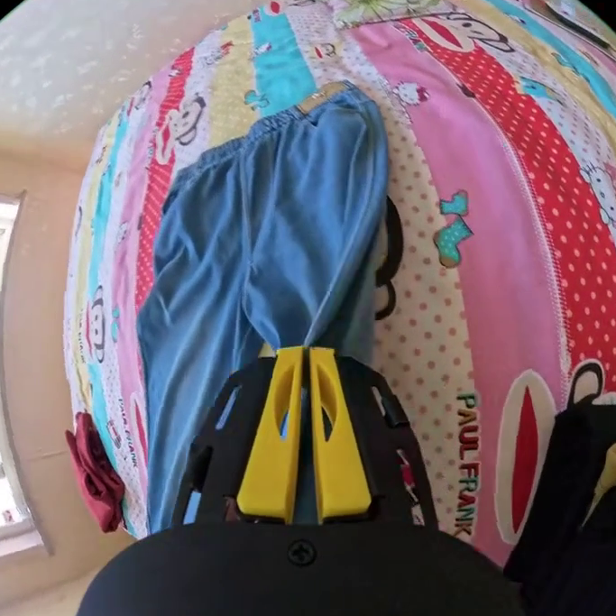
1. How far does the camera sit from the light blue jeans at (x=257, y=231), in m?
0.296 meters
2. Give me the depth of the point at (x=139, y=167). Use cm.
52.3 centimeters
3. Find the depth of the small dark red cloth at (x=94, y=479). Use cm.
39.5 centimeters
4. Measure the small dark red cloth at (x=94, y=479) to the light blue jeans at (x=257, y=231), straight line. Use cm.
71.0 centimeters
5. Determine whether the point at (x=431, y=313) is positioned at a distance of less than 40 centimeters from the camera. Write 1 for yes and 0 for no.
1
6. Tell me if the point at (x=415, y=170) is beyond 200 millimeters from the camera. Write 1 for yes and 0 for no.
1
